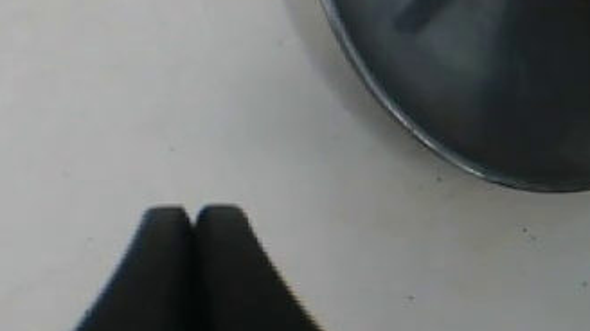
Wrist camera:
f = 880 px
<question>How far to the left or right of where the gripper is pointing is the plate at (491,8)? Report lengths in cm. A rough figure will do.</question>
<answer>right by 11 cm</answer>
<question>How far forward, along the gripper's axis, is the plate at (491,8) from the tips of the jaws? Report lengths in cm. A rough figure will do.</question>
<answer>roughly 20 cm</answer>
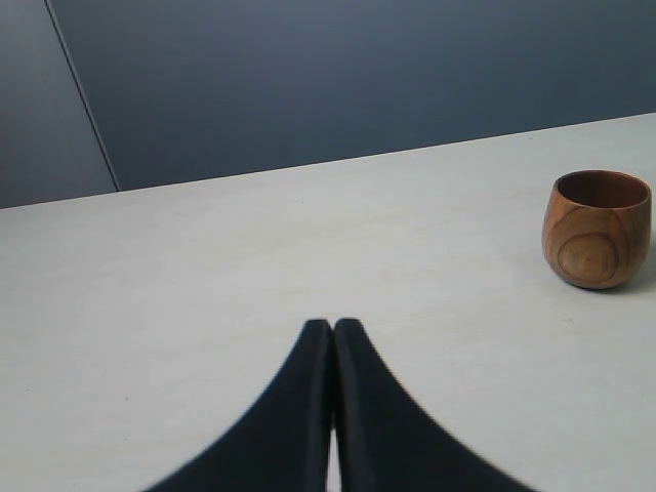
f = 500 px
<question>How far to the left or right of where the gripper is pointing is the cup at (598,219)? Report lengths in cm. A rough figure will do.</question>
<answer>right by 19 cm</answer>
<question>How far forward, along the gripper's axis, is the cup at (598,219) from the tips of the jaws? Report lengths in cm. A rough figure will do.</question>
<answer>roughly 24 cm</answer>
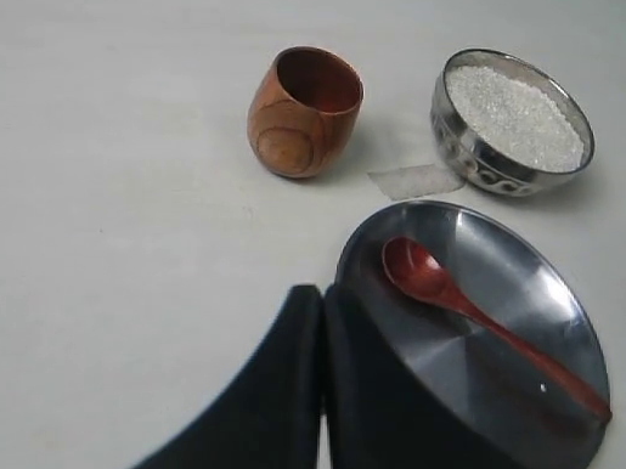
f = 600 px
<question>How far to the left or right of where the gripper is pointing is the plate at (494,391)? Report lengths in cm. A rough figure will do.</question>
<answer>right by 11 cm</answer>
<question>How far forward, along the gripper's axis, is the plate at (494,391) from the tips of the jaws? Report lengths in cm. A rough figure will do.</question>
<answer>roughly 21 cm</answer>
